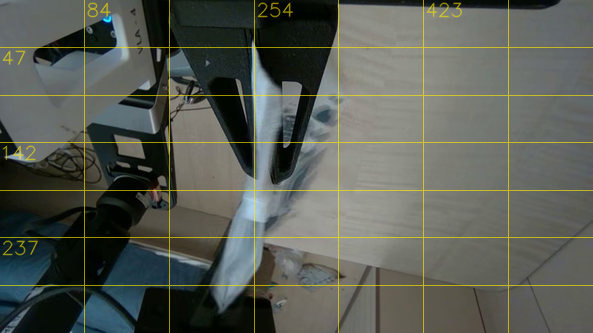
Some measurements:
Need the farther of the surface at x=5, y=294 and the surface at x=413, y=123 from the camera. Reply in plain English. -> The surface at x=5, y=294, by depth.
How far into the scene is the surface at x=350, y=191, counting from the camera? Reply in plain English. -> Close to 33.3 cm.
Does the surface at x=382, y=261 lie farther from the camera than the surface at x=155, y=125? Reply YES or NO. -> NO.
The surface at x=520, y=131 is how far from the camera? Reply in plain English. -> Its depth is about 25.2 cm.
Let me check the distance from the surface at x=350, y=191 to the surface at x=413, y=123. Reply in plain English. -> Just about 10.3 cm.
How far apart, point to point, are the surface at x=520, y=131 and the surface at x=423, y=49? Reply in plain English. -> About 11.1 cm.
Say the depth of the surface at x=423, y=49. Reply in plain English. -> Around 22.7 cm.
